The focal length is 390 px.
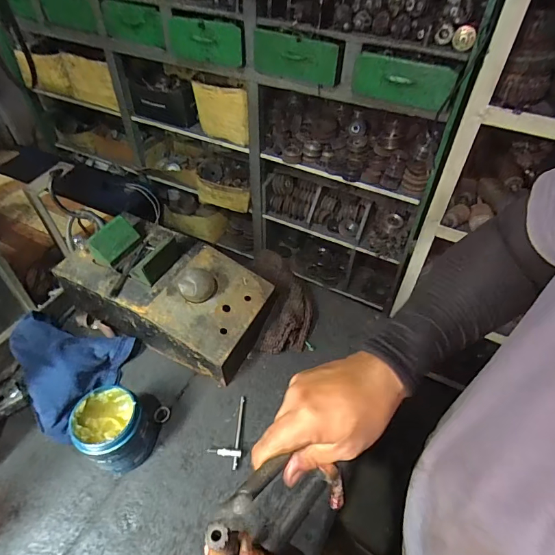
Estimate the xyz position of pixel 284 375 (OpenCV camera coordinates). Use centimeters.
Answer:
(1.2, 17.0, 67.5)

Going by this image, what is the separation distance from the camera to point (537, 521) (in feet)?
0.876

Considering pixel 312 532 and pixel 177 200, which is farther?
pixel 177 200

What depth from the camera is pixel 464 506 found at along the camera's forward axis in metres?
0.335

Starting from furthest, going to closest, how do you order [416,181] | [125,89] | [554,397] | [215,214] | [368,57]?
[215,214], [125,89], [416,181], [368,57], [554,397]

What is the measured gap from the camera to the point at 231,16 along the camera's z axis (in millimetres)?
1143

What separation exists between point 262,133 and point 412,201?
586mm

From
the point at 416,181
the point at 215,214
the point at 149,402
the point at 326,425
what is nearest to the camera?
the point at 326,425

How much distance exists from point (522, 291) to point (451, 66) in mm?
742

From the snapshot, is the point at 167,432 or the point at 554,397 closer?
the point at 554,397

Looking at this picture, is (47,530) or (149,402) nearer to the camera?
(47,530)

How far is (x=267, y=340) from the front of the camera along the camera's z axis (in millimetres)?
701

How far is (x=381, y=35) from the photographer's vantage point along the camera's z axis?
100.9 cm

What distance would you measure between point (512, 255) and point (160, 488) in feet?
1.782

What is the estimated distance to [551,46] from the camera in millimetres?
758

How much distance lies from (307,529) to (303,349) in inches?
10.83

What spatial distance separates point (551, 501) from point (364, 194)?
1296mm

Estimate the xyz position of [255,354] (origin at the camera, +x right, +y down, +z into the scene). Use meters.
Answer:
(-0.038, 0.136, 0.690)

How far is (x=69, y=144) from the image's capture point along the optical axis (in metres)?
1.940

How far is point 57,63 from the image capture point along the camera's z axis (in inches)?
63.89

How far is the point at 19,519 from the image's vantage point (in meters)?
0.529

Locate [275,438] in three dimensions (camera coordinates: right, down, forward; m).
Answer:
(-0.002, 0.142, 0.343)

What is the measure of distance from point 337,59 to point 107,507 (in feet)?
3.703
